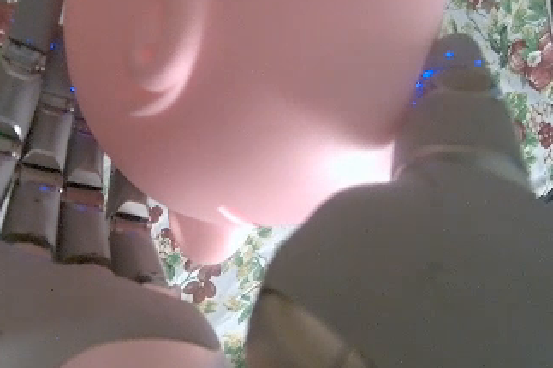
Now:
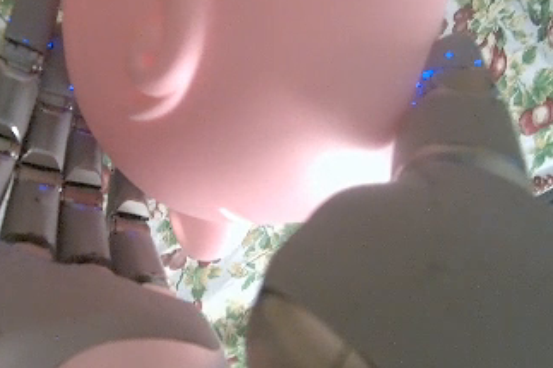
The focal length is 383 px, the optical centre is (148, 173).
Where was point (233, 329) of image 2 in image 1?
[232, 364]
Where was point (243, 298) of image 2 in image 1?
[240, 332]
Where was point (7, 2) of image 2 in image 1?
out of view
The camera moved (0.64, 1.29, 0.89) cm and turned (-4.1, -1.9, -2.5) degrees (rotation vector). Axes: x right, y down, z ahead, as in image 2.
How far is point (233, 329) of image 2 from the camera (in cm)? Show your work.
Match in image 1: (232, 364)
Lens distortion: small, but non-square pixels can throw off triangulation
Depth by eye: about 75.4 cm
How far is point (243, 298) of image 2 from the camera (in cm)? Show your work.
Match in image 1: (240, 332)
Lens distortion: small, but non-square pixels can throw off triangulation
Depth by eye: about 74.5 cm
